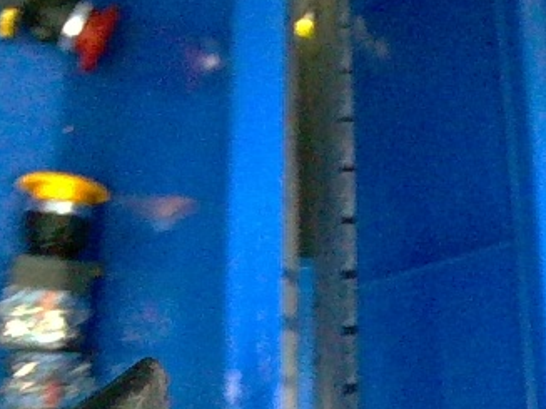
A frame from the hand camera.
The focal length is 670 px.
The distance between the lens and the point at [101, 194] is 31.3 centimeters.
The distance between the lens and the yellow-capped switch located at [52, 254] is 29.6 centimeters.
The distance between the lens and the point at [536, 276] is 23.5 centimeters.
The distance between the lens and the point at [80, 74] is 34.8 centimeters.
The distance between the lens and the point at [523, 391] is 23.8 centimeters.
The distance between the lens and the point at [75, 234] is 30.3 centimeters.
